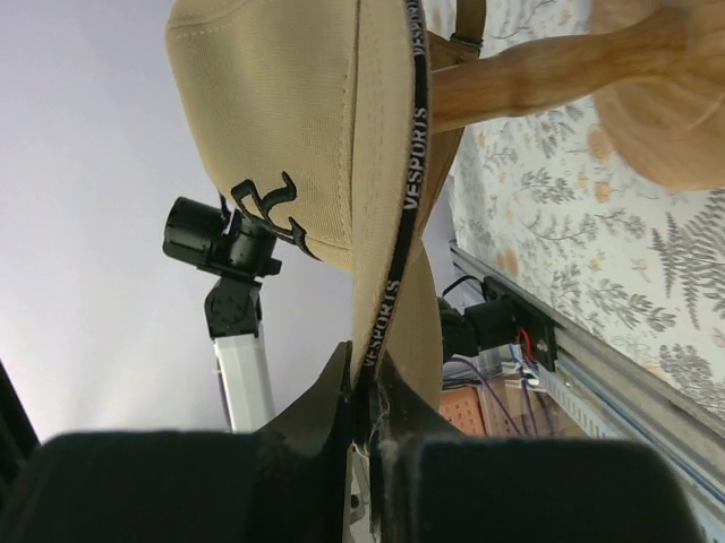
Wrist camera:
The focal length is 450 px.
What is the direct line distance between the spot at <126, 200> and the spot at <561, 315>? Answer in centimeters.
75.2
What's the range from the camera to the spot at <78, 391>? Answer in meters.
0.901
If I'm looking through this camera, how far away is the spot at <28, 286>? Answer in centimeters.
83.0
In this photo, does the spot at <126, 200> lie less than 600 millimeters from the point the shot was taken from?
no
